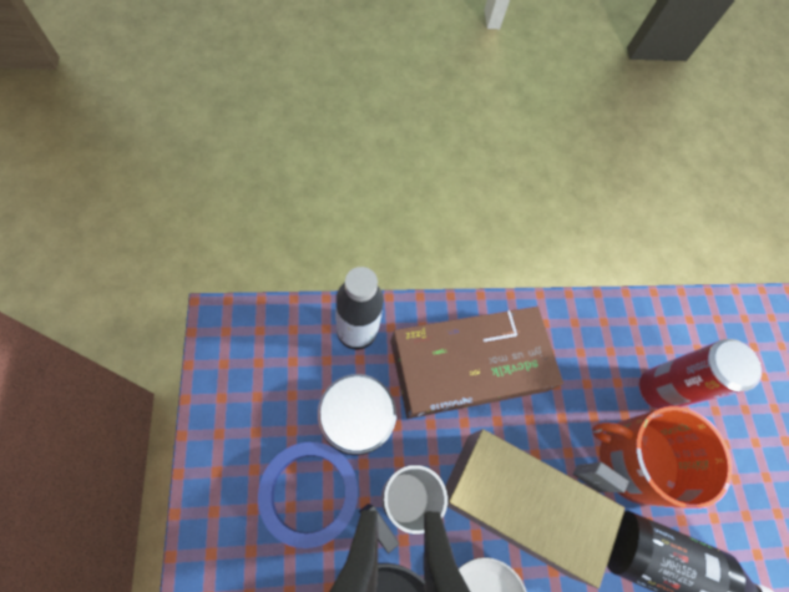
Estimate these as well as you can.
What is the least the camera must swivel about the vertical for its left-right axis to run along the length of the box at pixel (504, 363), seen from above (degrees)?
12

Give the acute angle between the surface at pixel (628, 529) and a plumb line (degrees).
0

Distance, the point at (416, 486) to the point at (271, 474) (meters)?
0.16

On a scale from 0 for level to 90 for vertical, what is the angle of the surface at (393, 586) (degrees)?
0

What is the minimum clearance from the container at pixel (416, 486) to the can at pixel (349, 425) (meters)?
0.03

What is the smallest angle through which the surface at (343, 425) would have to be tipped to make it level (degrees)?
0

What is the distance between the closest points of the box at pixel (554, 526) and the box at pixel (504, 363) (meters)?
0.03

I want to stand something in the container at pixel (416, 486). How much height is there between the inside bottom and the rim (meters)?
0.09

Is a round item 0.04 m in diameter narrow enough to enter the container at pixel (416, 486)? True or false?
True

